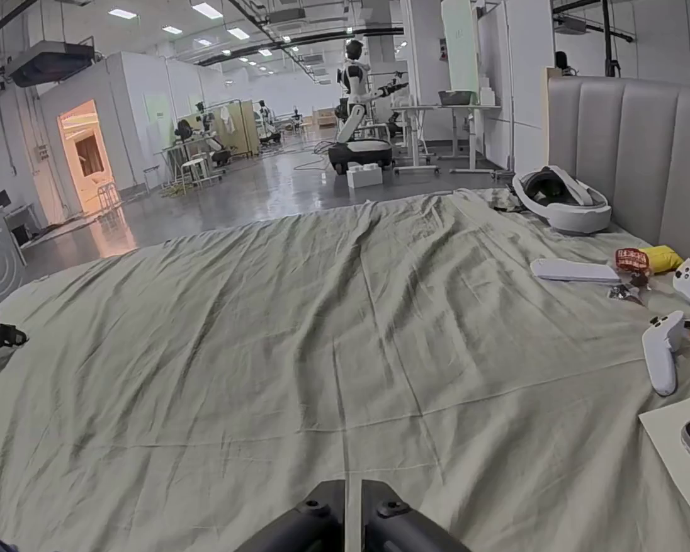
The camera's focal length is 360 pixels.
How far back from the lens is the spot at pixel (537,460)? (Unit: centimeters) 24.9 centimeters
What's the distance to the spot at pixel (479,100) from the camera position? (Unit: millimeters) 3209 millimeters
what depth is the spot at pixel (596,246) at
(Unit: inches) 23.1 inches
